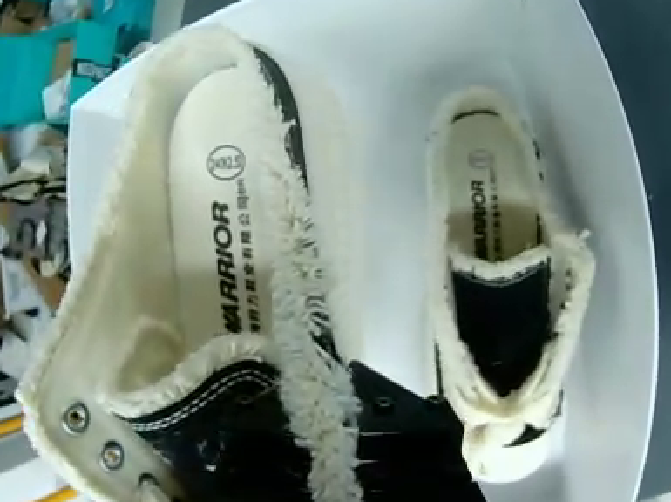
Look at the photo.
* **distance from camera to point 429,110 (inches):** 10.0
* **far object point 213,142 vs point 297,379:** point 213,142
* **range to point 213,7 (inches):** 12.7
* **straight-line distance point 494,88 to point 297,379 (inches):** 9.9
* **point 398,340 depth estimate (inches):** 10.6
* **point 494,88 vs point 32,314 closest:** point 494,88
